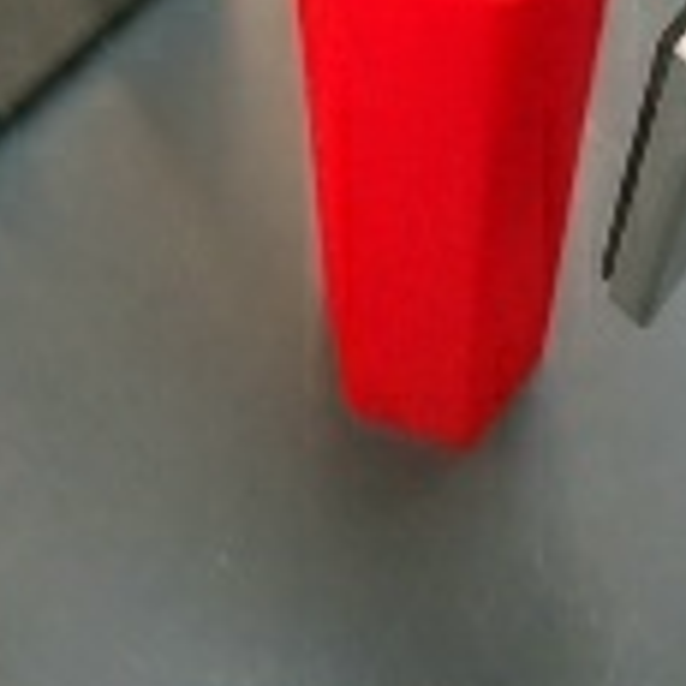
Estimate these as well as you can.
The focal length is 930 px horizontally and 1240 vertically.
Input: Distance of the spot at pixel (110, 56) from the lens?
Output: about 247 mm
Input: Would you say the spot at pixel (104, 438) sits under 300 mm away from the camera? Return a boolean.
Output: true
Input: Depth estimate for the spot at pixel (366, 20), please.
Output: about 123 mm
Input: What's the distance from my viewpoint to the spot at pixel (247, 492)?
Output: about 200 mm
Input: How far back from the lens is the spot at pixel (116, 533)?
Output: about 198 mm
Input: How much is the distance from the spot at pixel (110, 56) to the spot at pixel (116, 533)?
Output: about 101 mm
